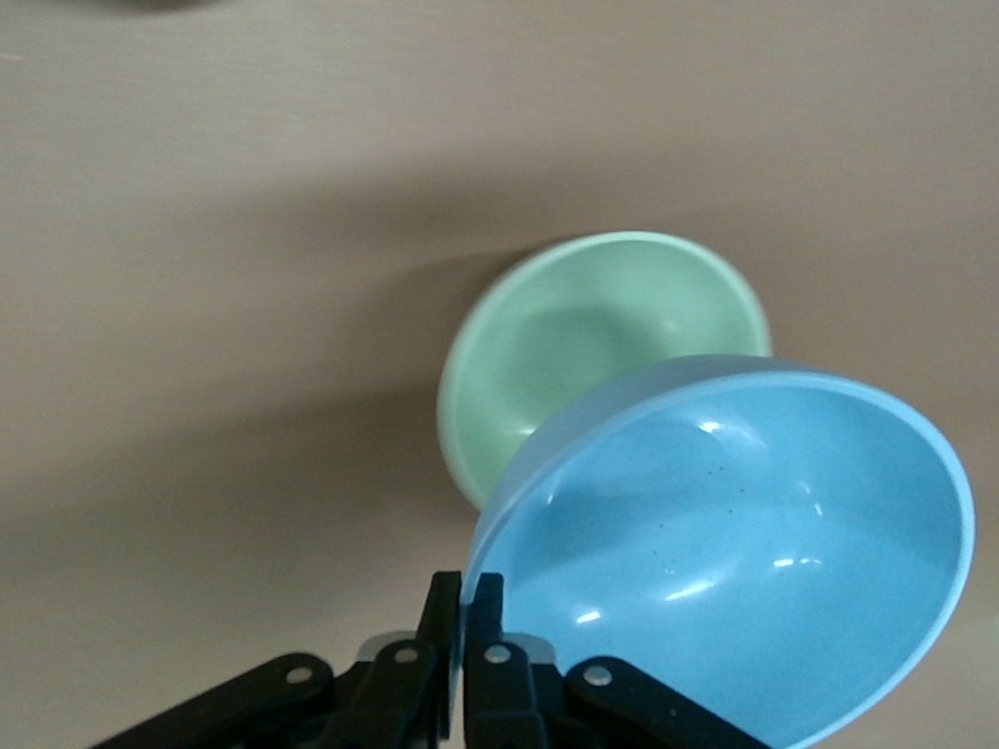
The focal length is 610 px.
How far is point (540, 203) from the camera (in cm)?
25.8
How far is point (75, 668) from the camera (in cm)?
29.0
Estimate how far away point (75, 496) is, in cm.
26.0
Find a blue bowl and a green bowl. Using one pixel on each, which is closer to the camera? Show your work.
Blue bowl: at (743, 526), depth ≈ 17.6 cm
Green bowl: at (601, 305), depth ≈ 26.2 cm
Compare the depths: 17.6 < 26.2
Answer: blue bowl
